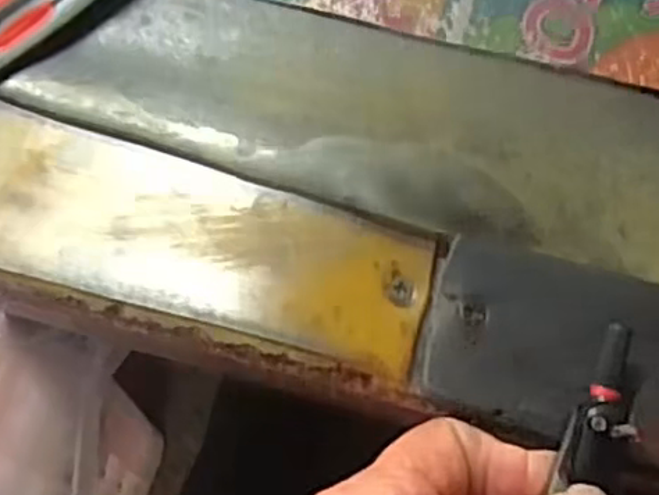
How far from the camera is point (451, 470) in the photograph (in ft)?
0.72

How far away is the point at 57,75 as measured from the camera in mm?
276

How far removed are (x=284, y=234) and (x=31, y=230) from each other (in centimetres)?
7.5

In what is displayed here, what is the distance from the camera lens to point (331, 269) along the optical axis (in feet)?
0.83

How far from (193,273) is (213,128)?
1.92 inches

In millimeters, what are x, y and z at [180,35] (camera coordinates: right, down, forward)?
(-50, -72, 286)

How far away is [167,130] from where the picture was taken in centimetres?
26.6

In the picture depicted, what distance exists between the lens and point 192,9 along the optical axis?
0.953ft

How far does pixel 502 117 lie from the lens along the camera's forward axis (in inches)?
10.80

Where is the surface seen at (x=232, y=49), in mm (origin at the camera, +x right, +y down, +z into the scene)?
(-32, -66, 285)

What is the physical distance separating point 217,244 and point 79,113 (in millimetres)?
65

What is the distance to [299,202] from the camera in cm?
26.0

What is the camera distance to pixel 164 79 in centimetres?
27.7

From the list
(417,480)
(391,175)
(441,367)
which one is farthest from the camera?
(391,175)

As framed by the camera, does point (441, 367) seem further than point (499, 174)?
No

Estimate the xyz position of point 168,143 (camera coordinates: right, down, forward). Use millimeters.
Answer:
(-50, -32, 264)

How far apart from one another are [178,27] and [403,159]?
0.09 metres

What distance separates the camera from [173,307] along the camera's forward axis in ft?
0.79

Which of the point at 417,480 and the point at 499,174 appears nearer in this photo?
the point at 417,480

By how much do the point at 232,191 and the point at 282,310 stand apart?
0.04 metres

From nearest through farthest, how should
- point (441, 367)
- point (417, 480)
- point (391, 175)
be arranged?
point (417, 480) < point (441, 367) < point (391, 175)

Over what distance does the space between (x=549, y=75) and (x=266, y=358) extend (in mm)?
129
